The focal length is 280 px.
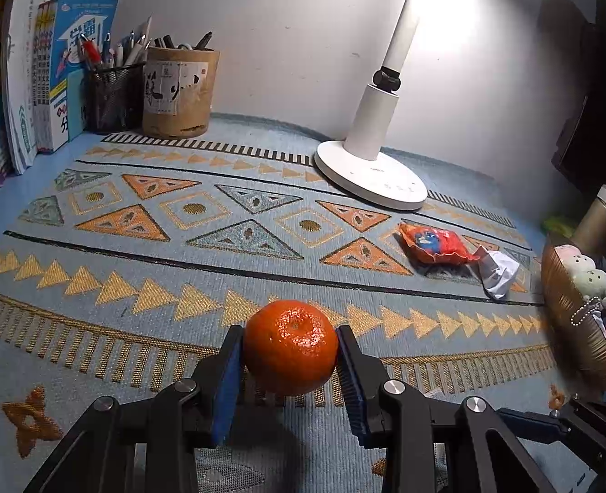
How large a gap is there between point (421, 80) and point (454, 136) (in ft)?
0.404

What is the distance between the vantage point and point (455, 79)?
35.5cm

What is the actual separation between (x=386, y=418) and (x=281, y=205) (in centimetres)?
21.4

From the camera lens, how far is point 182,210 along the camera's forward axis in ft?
0.711

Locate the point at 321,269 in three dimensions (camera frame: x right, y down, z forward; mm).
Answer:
(13, 17, 207)

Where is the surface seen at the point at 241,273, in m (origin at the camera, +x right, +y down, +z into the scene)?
(-0.041, 0.018, 0.184)

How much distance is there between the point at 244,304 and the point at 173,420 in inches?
4.29

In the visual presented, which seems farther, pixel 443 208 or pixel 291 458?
pixel 443 208

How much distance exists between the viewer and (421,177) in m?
0.434

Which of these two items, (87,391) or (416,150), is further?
(416,150)

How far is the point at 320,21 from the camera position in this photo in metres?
0.303

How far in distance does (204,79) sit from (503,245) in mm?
477

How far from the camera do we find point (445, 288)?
9.09 inches

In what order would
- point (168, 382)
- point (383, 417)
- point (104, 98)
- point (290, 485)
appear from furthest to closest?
point (104, 98) > point (168, 382) > point (290, 485) > point (383, 417)

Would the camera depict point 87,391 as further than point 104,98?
No

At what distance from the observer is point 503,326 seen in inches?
8.45

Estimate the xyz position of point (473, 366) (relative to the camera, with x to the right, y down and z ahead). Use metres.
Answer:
(0.131, 0.089, 0.171)

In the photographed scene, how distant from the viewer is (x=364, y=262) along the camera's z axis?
0.744 ft

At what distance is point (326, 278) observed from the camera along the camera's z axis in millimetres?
202

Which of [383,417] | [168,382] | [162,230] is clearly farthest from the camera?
[162,230]

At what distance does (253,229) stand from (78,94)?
33.6cm

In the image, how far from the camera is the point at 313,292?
0.188m

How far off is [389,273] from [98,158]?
0.332m
